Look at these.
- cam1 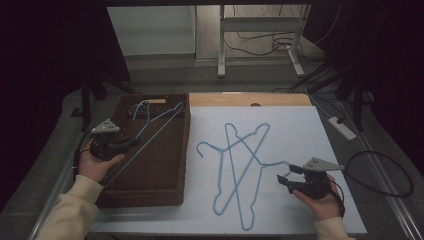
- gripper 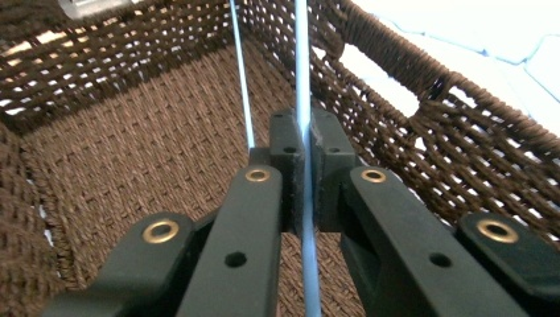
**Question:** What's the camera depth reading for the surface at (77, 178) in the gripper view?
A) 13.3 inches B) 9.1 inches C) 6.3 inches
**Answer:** B

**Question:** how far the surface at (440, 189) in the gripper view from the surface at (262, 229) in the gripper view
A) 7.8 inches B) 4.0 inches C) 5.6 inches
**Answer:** A

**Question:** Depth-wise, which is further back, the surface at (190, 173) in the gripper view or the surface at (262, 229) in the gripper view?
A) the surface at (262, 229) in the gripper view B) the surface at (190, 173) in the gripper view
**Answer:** B

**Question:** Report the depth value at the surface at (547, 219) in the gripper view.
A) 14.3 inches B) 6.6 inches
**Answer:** B

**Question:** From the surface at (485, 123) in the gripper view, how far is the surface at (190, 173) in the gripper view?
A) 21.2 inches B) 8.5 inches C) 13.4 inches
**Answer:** B

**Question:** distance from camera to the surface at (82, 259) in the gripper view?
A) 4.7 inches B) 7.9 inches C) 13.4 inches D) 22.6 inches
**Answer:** B

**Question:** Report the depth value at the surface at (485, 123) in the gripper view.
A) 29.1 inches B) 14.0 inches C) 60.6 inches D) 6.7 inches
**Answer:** D

